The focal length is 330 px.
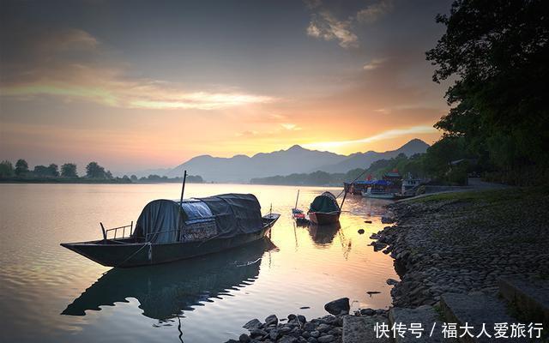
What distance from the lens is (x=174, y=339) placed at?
12.3 metres

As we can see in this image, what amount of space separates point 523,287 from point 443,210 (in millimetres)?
29767

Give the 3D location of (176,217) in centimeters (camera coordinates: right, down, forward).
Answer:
(-701, 328, 2377)

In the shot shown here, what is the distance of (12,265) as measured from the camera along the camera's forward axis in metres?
22.8

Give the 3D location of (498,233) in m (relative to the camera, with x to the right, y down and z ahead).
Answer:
(12.68, 3.52, 18.83)

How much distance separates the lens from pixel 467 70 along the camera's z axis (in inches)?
739

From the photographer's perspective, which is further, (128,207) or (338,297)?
(128,207)

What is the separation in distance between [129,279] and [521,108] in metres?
22.3

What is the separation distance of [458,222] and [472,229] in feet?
12.4

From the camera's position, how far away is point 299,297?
16.4 meters

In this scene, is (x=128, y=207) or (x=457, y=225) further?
(x=128, y=207)

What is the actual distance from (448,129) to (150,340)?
42902 mm

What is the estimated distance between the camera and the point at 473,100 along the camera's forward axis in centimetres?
1841

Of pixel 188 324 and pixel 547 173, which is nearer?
pixel 188 324

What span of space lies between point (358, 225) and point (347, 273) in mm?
22858

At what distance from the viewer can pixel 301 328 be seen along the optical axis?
38.5 feet

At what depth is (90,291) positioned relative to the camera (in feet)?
59.6

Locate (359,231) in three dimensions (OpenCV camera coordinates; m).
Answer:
(9.35, 6.62, 36.47)

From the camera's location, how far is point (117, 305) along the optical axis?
52.9ft

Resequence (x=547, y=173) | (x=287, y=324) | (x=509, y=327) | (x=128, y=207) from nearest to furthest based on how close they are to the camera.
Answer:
(x=509, y=327) < (x=287, y=324) < (x=547, y=173) < (x=128, y=207)

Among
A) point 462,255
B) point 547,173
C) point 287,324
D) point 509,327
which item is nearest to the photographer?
point 509,327

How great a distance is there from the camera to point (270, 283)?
19.4 meters

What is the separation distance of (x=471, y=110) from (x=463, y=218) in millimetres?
11826
